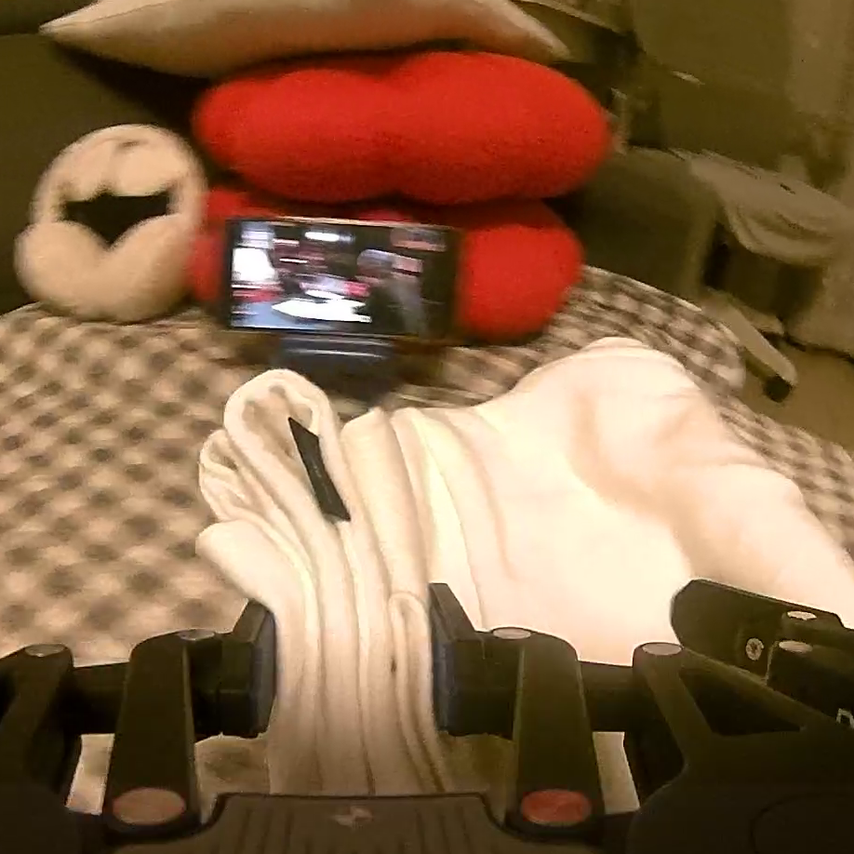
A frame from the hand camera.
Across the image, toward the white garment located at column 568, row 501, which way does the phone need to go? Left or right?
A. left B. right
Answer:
B
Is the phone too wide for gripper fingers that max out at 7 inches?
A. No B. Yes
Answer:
A
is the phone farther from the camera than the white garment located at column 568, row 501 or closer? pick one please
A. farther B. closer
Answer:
A
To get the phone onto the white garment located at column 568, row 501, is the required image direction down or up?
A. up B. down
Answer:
B
